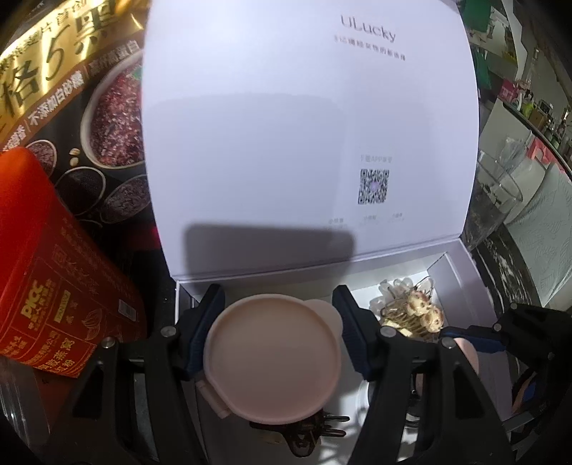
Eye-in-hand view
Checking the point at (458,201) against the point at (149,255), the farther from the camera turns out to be the point at (149,255).
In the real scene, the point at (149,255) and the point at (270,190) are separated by 15.1 cm, point to point.
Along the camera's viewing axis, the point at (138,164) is 11.5 cm out.
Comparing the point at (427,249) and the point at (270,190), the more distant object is the point at (427,249).
